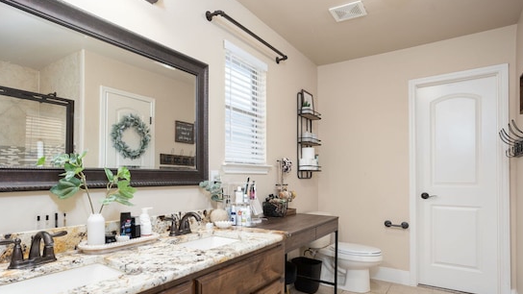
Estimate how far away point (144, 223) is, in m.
1.62
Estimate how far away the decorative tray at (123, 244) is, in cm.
137.9
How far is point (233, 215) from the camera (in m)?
2.14
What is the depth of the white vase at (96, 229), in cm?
138.0
